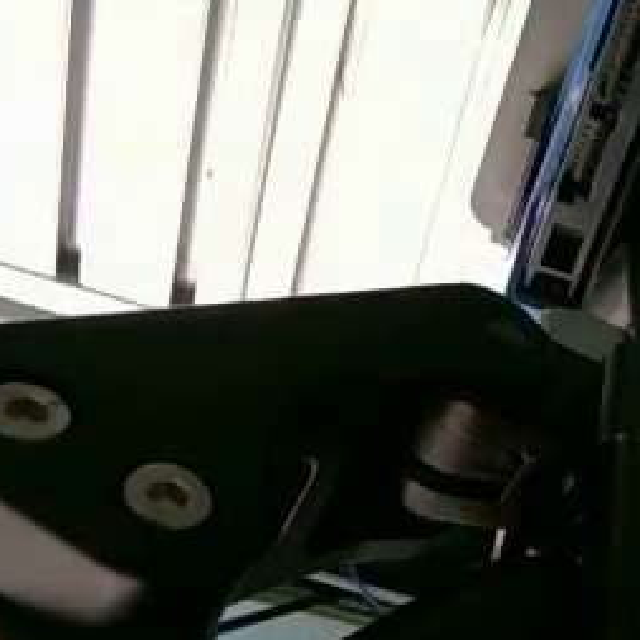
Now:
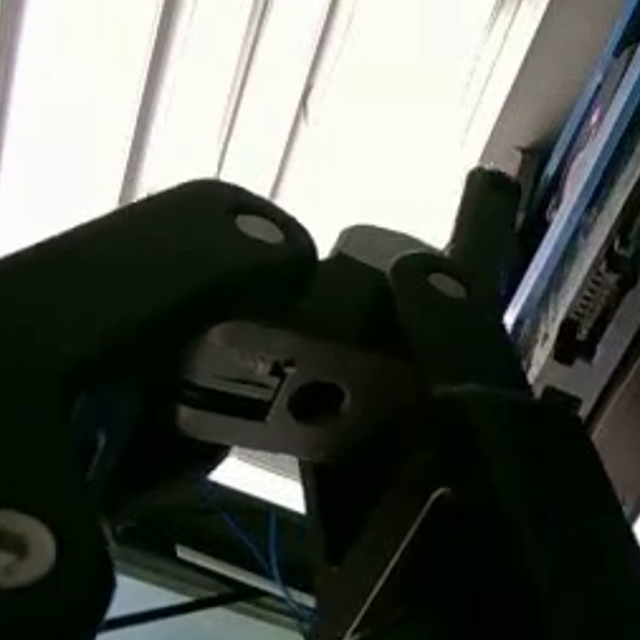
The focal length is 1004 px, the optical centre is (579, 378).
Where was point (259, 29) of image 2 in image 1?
[294, 13]
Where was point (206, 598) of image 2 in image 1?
[298, 600]
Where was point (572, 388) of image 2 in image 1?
[575, 222]
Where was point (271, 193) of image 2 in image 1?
[318, 161]
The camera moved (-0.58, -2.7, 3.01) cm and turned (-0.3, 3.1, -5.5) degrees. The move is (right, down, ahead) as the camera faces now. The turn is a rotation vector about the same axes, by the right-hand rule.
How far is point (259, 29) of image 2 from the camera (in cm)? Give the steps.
In image 1: (294, 13)
Lens distortion: small
With the camera's turn undone = (294, 13) rotated by (0.3, -3.1, 5.5) degrees = (271, -28)
Shift in y = -28 - 29 = -57 px
Pixels from centre = -28 - 378 = -406 px
Depth = (focal length · move down - pixels from centre · move ahead) / shift = (1004 · (-2.7) - (-406) · 3.01) / (-57) = (-2710.8 - (-1222.06)) / (-57) = -1488.74 / (-57) = 26.1 cm
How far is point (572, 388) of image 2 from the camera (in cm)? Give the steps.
In image 1: (575, 222)
Lens distortion: small
With the camera's turn undone = (575, 222) rotated by (0.3, -3.1, 5.5) degrees = (536, 214)
Shift in y = 214 - 388 = -174 px
Pixels from centre = 214 - 378 = -164 px
Depth = (focal length · move down - pixels from centre · move ahead) / shift = (1004 · (-2.7) - (-164) · 3.01) / (-174) = (-2710.8 - (-493.64)) / (-174) = -2217.16 / (-174) = 12.7 cm
